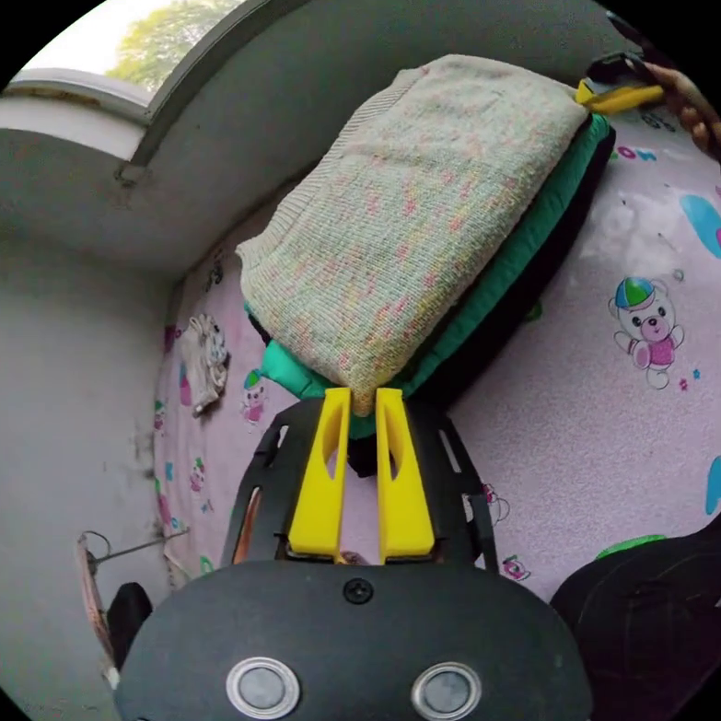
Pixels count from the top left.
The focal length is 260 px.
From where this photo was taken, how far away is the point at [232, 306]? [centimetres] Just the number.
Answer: 61.6
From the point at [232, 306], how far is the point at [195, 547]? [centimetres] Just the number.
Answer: 68.5
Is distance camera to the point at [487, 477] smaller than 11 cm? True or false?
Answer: False.
